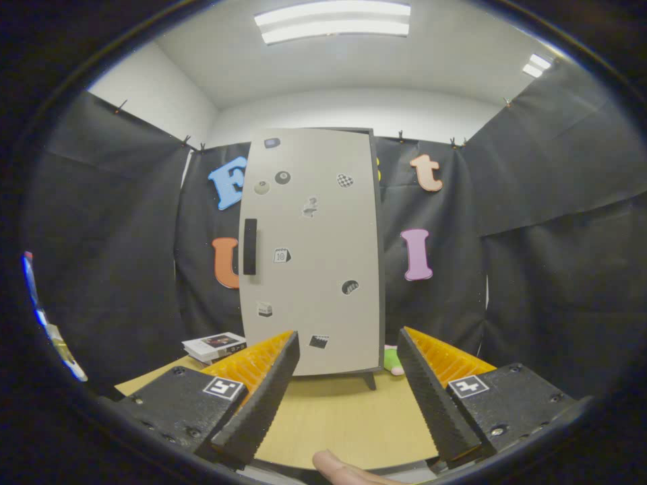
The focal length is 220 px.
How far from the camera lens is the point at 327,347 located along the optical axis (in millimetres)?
545

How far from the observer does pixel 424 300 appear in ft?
3.537

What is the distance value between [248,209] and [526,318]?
51.03 inches

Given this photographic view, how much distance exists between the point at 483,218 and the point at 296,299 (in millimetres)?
1175

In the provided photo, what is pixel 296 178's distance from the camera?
60.5cm

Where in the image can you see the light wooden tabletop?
[336, 418]

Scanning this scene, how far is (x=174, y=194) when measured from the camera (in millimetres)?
1114

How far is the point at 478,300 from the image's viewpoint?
3.320 ft

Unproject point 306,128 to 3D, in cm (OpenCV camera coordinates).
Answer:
(-6.3, -43.5, 64.2)

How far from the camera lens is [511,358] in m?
0.678

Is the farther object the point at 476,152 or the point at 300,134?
the point at 476,152

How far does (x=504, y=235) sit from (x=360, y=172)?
91.4 cm

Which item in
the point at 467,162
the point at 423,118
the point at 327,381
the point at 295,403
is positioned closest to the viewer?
the point at 295,403

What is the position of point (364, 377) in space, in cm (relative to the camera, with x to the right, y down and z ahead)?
(12.7, 52.4, 60.6)

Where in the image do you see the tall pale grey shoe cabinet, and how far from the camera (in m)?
(309,250), 0.574 m

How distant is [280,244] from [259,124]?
1.851m

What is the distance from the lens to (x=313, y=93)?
1.789m

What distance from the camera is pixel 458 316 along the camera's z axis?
1028mm

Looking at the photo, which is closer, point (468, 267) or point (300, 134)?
point (300, 134)
